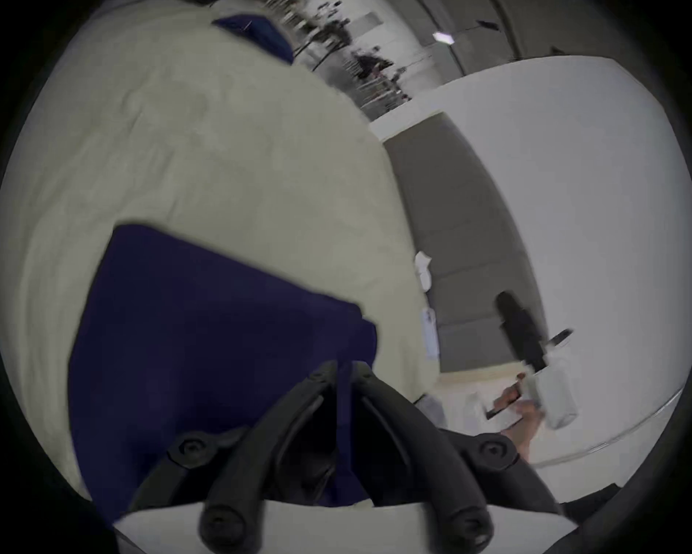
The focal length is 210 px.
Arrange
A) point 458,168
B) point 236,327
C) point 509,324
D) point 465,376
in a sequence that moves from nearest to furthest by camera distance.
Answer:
point 236,327, point 509,324, point 465,376, point 458,168

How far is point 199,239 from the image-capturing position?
16.9 cm

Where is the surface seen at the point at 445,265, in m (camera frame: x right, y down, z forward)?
(0.334, -0.038, 0.653)

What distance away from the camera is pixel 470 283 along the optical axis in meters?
0.588

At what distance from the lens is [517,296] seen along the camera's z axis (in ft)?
1.600

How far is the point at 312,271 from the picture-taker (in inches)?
11.23

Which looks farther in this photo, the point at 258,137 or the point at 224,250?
the point at 258,137

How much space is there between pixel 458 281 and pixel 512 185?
471 mm

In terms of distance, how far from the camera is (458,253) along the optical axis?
0.629m

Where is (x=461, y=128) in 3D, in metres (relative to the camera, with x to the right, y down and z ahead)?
(0.596, -0.771, 0.791)

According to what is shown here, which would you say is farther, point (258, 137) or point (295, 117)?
point (295, 117)

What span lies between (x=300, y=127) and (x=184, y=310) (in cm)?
42.0

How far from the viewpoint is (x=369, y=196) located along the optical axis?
0.536 m

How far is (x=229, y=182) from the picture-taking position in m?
0.210

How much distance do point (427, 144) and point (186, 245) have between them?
0.987 meters

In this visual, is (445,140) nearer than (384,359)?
No

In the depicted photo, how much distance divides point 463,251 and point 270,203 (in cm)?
60.9

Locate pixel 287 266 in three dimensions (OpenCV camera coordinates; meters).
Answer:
(-0.073, -0.013, 0.252)

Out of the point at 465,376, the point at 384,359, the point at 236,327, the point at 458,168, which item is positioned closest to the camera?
the point at 236,327

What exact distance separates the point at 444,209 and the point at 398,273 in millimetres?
358

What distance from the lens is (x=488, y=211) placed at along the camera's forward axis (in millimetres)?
578

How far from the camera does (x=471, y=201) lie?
622 millimetres

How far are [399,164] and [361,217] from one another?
1.950ft
